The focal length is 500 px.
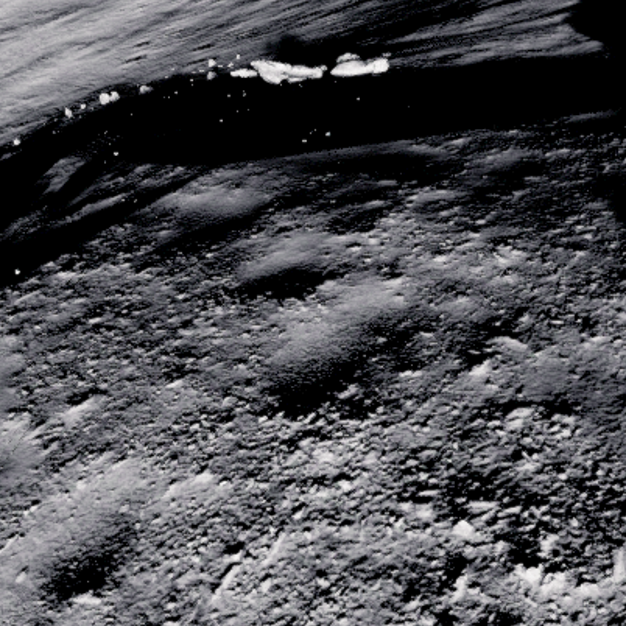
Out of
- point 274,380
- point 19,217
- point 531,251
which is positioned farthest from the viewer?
point 19,217

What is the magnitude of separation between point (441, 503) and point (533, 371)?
34.6 inches

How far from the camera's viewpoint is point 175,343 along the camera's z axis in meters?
3.37

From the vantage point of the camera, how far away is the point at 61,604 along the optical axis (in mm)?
2251

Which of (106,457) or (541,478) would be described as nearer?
(541,478)

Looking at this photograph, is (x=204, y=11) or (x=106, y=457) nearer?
(x=106, y=457)

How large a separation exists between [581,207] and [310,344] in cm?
231

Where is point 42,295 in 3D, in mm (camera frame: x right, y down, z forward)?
(-2111, -127, 4239)

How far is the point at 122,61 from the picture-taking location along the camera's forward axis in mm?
29182

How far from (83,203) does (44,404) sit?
395 cm

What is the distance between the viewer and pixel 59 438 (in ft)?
9.75

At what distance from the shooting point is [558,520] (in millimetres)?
1916

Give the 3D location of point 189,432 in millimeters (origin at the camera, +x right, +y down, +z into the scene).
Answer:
(-651, 652, 2760)

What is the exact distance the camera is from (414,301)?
10.2 feet

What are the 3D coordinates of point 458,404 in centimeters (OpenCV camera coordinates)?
(75, 47, 245)

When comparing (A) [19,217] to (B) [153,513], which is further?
(A) [19,217]

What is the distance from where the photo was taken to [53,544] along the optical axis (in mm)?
2483

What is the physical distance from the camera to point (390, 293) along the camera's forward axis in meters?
3.23

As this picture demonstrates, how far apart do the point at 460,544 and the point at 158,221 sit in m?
3.89

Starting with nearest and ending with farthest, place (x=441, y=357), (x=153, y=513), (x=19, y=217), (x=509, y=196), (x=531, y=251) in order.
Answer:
(x=153, y=513) < (x=441, y=357) < (x=531, y=251) < (x=509, y=196) < (x=19, y=217)

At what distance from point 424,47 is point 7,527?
42.1 feet

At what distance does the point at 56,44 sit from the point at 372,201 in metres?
41.5

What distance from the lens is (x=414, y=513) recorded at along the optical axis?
2104 millimetres
